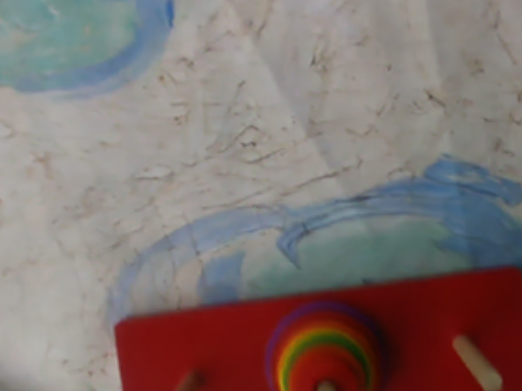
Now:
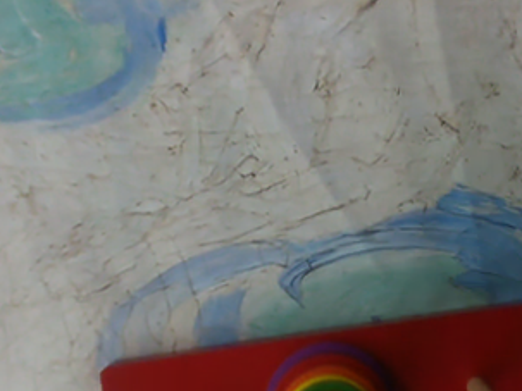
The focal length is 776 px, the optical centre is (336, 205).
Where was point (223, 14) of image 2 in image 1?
out of view
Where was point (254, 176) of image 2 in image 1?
[254, 145]
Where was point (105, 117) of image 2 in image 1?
[117, 89]
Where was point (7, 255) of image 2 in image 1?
[25, 216]
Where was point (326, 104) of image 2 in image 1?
[322, 78]
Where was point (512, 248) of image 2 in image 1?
[494, 215]
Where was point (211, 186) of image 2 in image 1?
[214, 154]
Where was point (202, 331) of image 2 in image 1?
[205, 290]
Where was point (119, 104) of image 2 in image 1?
[130, 76]
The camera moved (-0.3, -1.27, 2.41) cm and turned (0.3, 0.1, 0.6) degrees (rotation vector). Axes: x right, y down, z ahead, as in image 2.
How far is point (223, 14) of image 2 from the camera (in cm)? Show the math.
Match in image 1: out of view, so can't triangulate
Depth by eye ≈ 32.0 cm
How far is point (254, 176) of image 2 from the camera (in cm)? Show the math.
Match in image 1: (254, 145)
Lens distortion: small
With the camera's turn undone = (254, 145) rotated by (-0.3, -0.1, -0.6) degrees = (252, 150)
Shift in y = 150 − 176 = -26 px
Pixels from centre = 150 − 205 = -55 px
Depth = (focal length × move down − pixels from centre × move ahead) ÷ shift = (776 × (-1.27) − (-55) × 2.41) ÷ (-26) = (-985.52 − (-132.55)) ÷ (-26) = -852.97 ÷ (-26) = 32.8 cm
